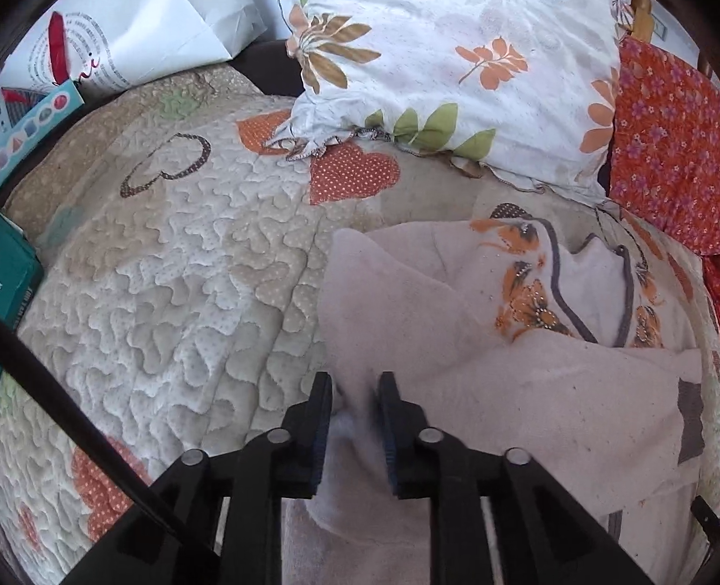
Between point (287, 271) and point (355, 128), the one more in the foreground is point (287, 271).
The estimated depth of point (374, 532) from the camera is 83 millimetres.
The z-distance from the camera to point (343, 63) is 226 millimetres.
The picture puts point (538, 101) at a depth of 203 millimetres.
In camera coordinates, point (392, 380) has a depth of 113 millimetres.
From where the picture was taken, point (302, 105) is about 266 millimetres away.
